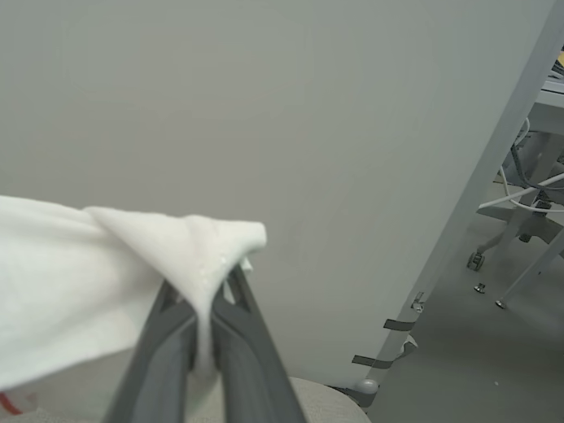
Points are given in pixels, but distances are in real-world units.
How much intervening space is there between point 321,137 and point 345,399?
357 millimetres

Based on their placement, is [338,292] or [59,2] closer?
[59,2]

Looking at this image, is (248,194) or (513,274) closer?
(248,194)

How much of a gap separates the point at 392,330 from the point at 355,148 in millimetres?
337

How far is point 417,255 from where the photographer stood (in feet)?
2.11

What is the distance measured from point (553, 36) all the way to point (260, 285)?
0.48 metres

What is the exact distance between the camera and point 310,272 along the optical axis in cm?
65.4

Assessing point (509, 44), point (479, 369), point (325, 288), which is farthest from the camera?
point (479, 369)

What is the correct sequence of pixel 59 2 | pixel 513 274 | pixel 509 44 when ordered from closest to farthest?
1. pixel 59 2
2. pixel 509 44
3. pixel 513 274

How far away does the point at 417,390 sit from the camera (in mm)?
1168

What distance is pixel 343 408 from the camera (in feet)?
1.82

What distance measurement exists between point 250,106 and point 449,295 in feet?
4.45

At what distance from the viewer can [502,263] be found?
1941 millimetres

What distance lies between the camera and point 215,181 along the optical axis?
571 mm

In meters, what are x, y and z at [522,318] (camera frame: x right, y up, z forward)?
(0.829, -0.378, 1.594)

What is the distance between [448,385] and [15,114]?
4.128ft

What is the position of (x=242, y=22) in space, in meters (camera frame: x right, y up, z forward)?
(-0.046, 0.224, 0.472)

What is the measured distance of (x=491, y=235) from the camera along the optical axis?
6.839 ft

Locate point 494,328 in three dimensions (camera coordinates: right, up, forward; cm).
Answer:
(70.1, -39.5, 151.0)

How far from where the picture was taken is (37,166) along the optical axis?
542mm

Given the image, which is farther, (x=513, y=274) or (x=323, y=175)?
(x=513, y=274)

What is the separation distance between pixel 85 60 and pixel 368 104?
0.37 metres

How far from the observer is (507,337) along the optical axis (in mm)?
1478
